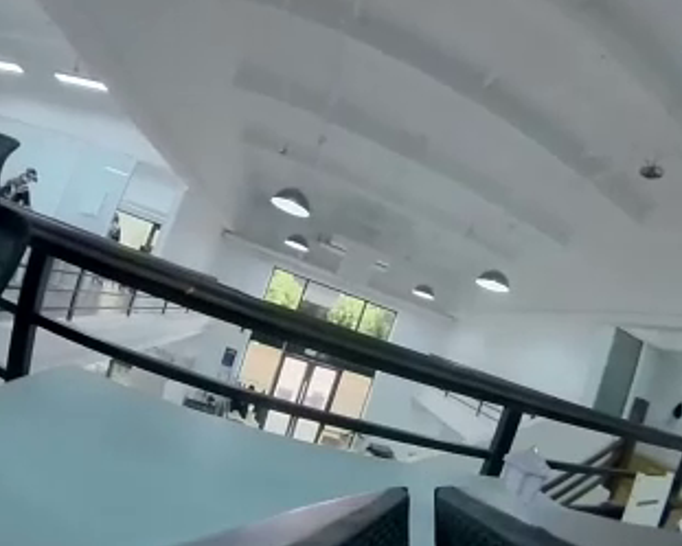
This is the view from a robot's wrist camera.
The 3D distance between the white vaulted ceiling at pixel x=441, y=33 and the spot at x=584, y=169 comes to 7 feet.
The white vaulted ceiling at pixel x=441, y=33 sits 9 feet from the camera.
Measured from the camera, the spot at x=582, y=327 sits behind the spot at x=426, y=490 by 11 feet.
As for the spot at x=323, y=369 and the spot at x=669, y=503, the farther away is the spot at x=323, y=369.
